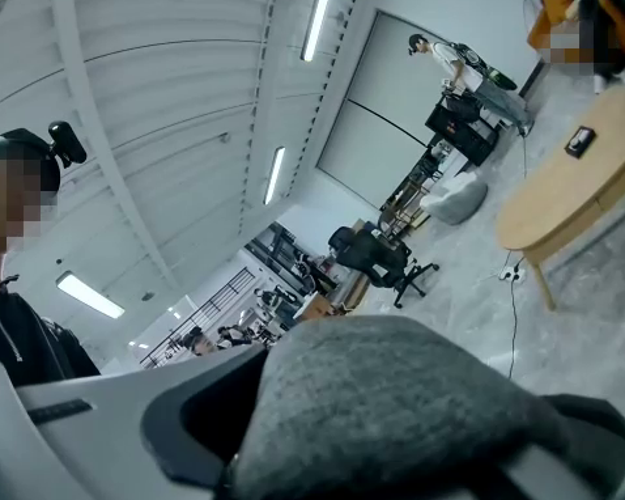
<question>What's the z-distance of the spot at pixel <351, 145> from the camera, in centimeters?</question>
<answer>377.2 centimeters</answer>
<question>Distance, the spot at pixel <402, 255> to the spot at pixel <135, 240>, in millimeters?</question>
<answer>2892 millimeters</answer>
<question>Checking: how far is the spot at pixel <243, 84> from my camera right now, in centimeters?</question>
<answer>163.8 centimeters</answer>
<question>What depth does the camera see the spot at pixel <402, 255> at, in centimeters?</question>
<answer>202.6 centimeters</answer>
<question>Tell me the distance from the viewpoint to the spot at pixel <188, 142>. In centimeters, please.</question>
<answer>157.3 centimeters</answer>
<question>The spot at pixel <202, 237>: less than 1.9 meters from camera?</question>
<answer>no</answer>
